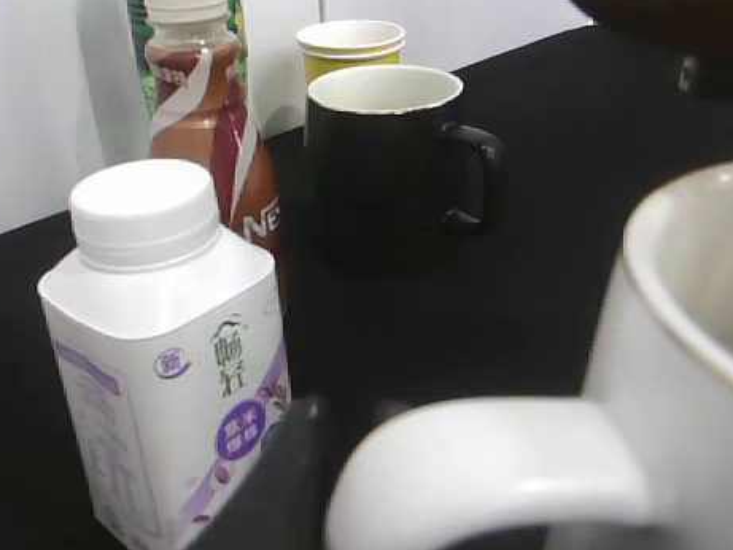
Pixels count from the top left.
Can you tell how far the yellow paper cup is from the camera? Use inches. 19.0
